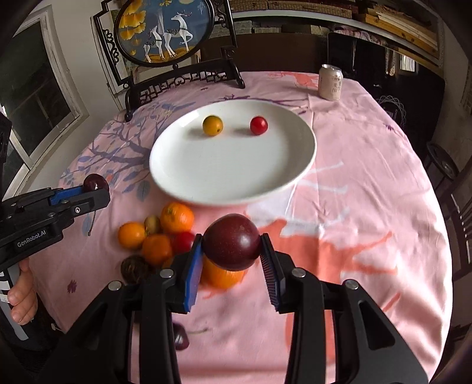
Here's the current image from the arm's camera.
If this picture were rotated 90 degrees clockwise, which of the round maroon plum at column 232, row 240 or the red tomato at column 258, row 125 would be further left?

the round maroon plum

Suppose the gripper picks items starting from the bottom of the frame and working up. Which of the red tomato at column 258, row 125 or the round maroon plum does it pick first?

the round maroon plum

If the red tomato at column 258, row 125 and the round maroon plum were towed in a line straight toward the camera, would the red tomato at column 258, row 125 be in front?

no

